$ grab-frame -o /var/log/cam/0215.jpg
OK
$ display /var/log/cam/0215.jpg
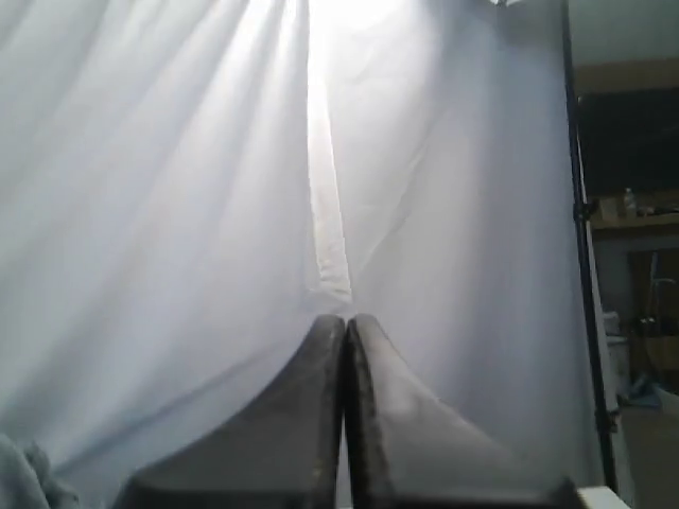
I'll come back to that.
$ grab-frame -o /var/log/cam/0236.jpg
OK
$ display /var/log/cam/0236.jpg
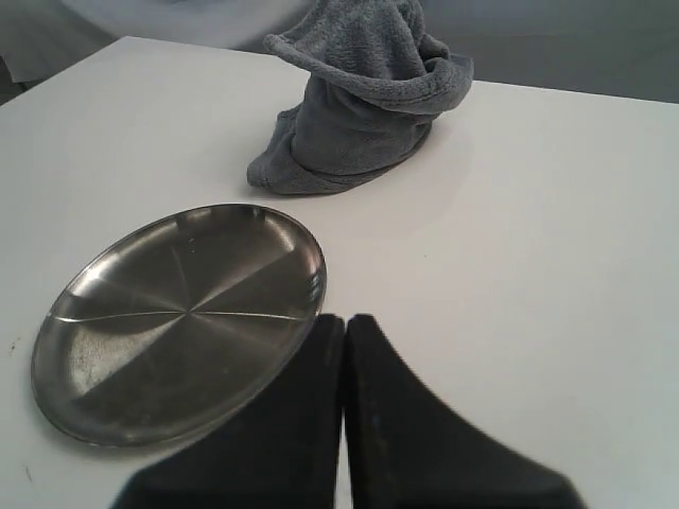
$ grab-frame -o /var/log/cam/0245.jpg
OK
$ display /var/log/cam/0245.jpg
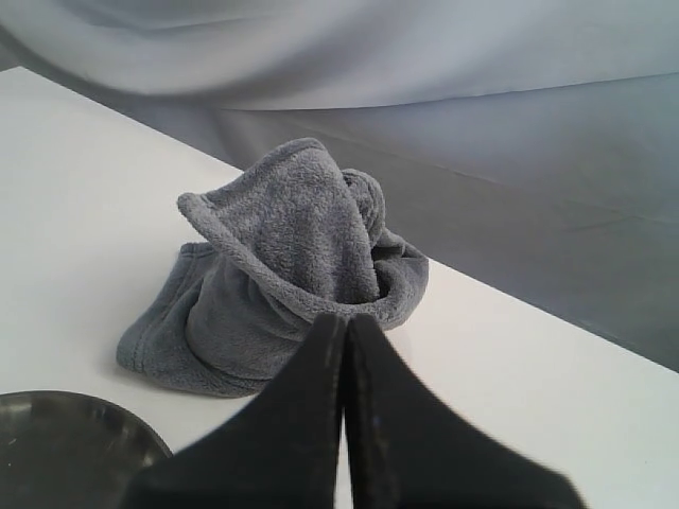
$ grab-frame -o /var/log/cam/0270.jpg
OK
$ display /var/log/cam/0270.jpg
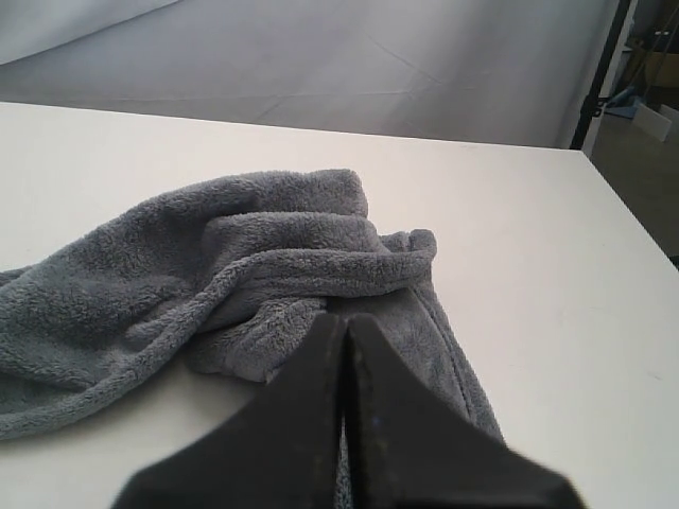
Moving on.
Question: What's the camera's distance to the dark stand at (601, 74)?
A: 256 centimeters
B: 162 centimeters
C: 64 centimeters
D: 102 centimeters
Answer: D

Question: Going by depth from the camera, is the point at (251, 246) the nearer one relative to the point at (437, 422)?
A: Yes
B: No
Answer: B

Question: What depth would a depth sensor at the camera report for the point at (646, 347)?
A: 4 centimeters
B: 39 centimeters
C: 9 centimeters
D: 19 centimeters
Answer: B

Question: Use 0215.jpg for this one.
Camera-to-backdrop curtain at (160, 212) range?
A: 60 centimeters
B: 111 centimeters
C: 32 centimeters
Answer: B

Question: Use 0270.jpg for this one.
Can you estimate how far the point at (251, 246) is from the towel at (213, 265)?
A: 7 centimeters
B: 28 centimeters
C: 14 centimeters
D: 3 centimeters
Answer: D

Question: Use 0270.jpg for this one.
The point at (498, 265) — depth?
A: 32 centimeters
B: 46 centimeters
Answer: B

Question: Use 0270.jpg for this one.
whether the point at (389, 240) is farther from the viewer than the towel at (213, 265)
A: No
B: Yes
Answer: B

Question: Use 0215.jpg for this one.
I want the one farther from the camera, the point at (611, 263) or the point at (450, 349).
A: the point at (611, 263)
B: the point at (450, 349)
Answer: A

